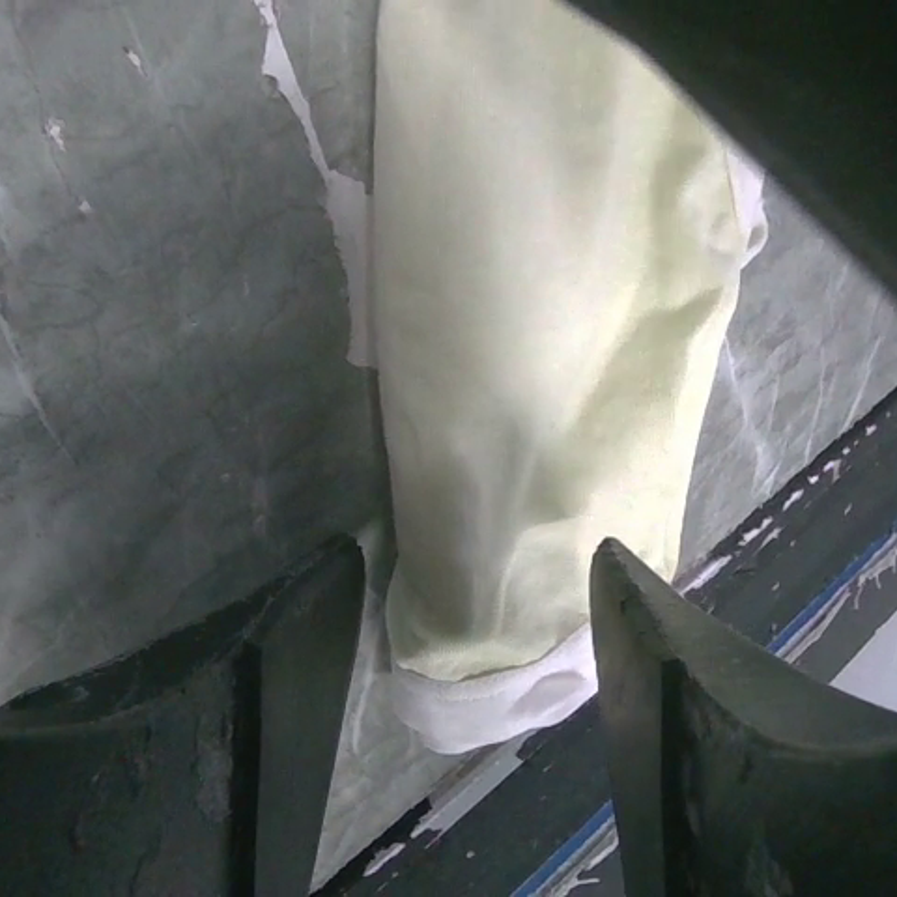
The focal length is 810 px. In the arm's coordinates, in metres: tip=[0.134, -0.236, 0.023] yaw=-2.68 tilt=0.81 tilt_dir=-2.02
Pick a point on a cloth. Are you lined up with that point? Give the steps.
Cloth: pixel (567, 200)
Where the gripper would land, going straight down: (469, 548)
Gap right in the picture ~ 0.016 m
Gap up in the picture ~ 0.060 m
Picture right, in the arm's axes = (cos(yaw), sin(yaw)) = (cos(-2.68), sin(-2.68)) = (-0.895, -0.445)
Picture up, in the arm's axes = (-sin(yaw), cos(yaw)) = (0.445, -0.895)
Move = gap right * picture right + gap up * picture up = 0.016 * (-0.895, -0.445) + 0.060 * (0.445, -0.895) = (0.012, -0.061) m
Goal = tip + move = (0.134, -0.236) + (0.012, -0.061) = (0.146, -0.297) m
Length of the move = sqrt(0.012**2 + (-0.061)**2) = 0.062 m
Lined up (within 0.02 m)? 0.062 >= 0.02, so no
